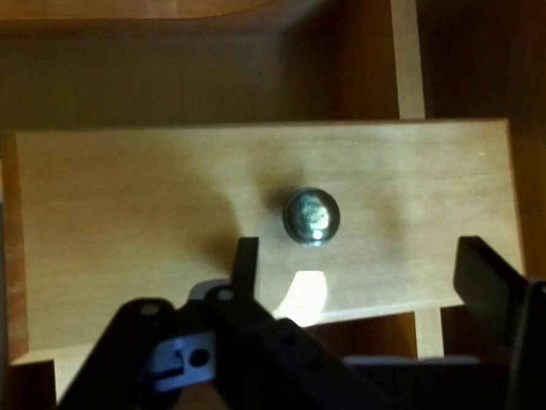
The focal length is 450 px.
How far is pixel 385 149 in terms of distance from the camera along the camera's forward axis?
19.2 centimetres

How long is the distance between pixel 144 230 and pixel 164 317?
0.063 metres

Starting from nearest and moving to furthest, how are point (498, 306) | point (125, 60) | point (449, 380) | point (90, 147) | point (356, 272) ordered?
point (449, 380) → point (498, 306) → point (90, 147) → point (356, 272) → point (125, 60)

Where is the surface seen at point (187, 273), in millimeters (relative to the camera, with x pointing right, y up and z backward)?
(-32, -25, -168)

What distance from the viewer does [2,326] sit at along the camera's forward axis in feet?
1.018

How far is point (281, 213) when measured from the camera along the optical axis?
179 mm

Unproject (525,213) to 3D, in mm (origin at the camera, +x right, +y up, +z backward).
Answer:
(176, -6, -313)

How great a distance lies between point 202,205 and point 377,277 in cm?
7.8

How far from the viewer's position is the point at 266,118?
0.422 metres

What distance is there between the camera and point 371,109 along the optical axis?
0.328 m

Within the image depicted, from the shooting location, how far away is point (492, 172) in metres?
0.205

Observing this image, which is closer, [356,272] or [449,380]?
[449,380]

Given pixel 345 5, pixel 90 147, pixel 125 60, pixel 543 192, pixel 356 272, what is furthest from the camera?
pixel 125 60

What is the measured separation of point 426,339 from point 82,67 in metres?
0.358

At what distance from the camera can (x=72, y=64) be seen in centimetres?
40.2

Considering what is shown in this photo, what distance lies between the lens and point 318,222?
16.6 cm

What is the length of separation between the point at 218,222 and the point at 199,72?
0.282 metres

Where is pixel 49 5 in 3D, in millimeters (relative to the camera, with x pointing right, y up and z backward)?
(-178, 159, -362)

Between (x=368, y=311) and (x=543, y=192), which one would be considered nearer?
(x=368, y=311)

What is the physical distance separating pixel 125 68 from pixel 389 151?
30.0 cm

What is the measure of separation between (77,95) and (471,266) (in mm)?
364

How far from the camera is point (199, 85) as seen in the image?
1.369 feet

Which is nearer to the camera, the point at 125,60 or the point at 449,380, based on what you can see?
the point at 449,380
